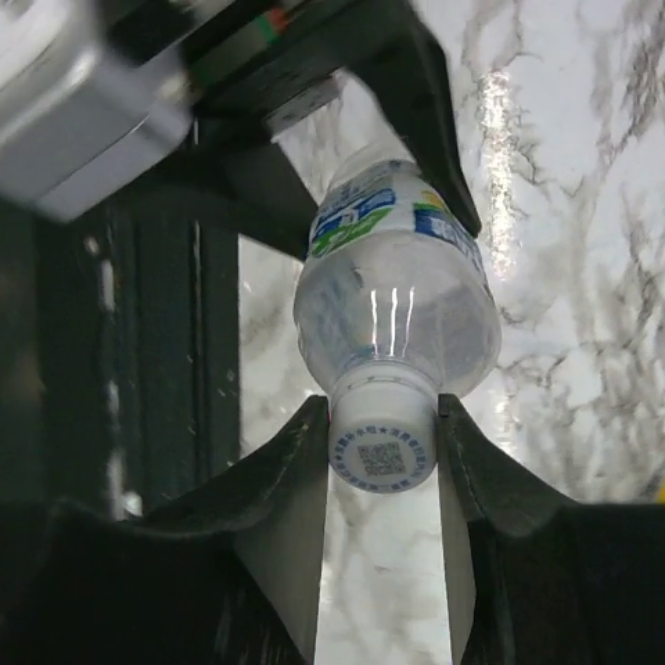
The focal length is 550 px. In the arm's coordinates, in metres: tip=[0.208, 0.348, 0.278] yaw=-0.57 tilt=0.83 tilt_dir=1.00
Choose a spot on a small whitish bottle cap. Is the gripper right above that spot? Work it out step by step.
Small whitish bottle cap: at (381, 444)
Spot straight below the gripper: (386, 407)
Error right in the image ≈ -0.001 m
Error up in the image ≈ -0.006 m
Image right, in the arm's axes = (cos(yaw), sin(yaw)) = (cos(-0.57), sin(-0.57)) = (0.842, -0.540)
Image up, in the arm's axes = (-sin(yaw), cos(yaw)) = (0.540, 0.842)
Move = error right × image right + error up × image up = -0.001 × (0.842, -0.540) + (-0.006) × (0.540, 0.842) = (-0.004, -0.005) m
Goal = tip + move = (0.208, 0.348) + (-0.004, -0.005) = (0.204, 0.343) m
Length of the move = √((-0.004)² + (-0.005)²) = 0.006 m
Lined up (within 0.02 m)? 0.006 < 0.02, so yes
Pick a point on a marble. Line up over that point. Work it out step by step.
Marble: at (651, 298)
Spot straight below the gripper: (386, 407)
Error right in the image ≈ 0.186 m
Error up in the image ≈ 0.035 m
Image right, in the arm's axes = (cos(yaw), sin(yaw)) = (cos(-0.57), sin(-0.57)) = (0.842, -0.540)
Image up, in the arm's axes = (-sin(yaw), cos(yaw)) = (0.540, 0.842)
Move = error right × image right + error up × image up = 0.186 × (0.842, -0.540) + 0.035 × (0.540, 0.842) = (0.176, -0.071) m
Goal = tip + move = (0.208, 0.348) + (0.176, -0.071) = (0.384, 0.277) m
Length of the move = √(0.176² + (-0.071)²) = 0.190 m
Already lined up (within 0.02 m)? 0.190 ≥ 0.02, so no
